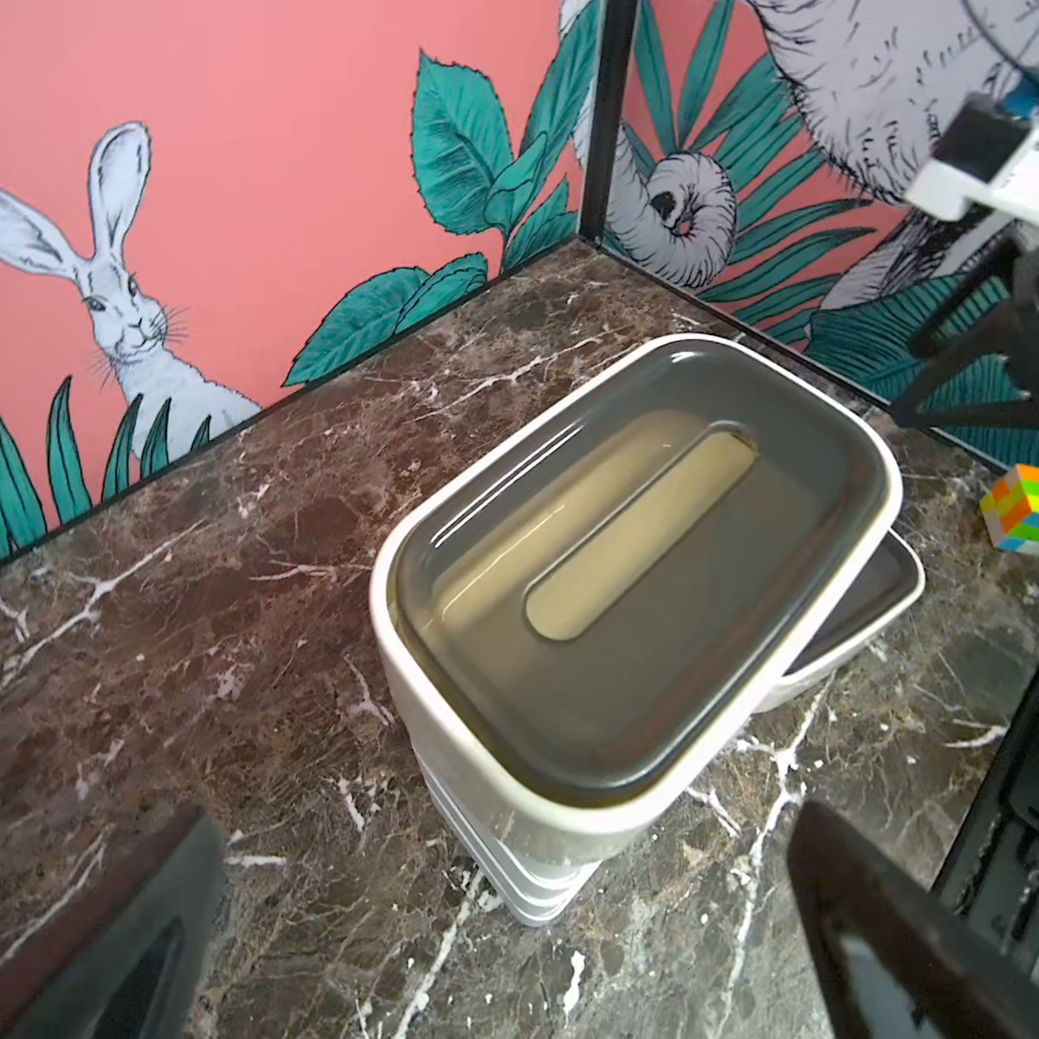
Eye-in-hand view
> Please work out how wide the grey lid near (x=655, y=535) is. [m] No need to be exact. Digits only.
0.11
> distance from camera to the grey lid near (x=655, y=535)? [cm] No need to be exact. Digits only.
21
